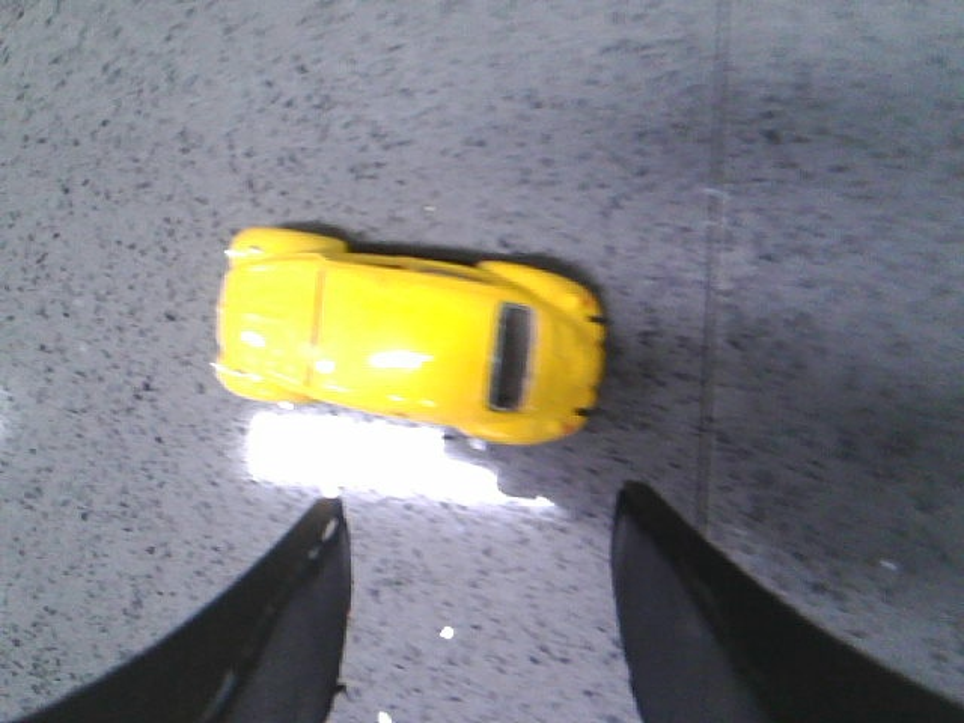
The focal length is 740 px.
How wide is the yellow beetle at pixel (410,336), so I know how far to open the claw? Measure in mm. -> Maybe 40 millimetres.
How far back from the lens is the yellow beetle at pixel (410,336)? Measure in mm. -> That's 180 millimetres.
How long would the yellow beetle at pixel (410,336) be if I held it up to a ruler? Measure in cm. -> Around 10.5 centimetres long.
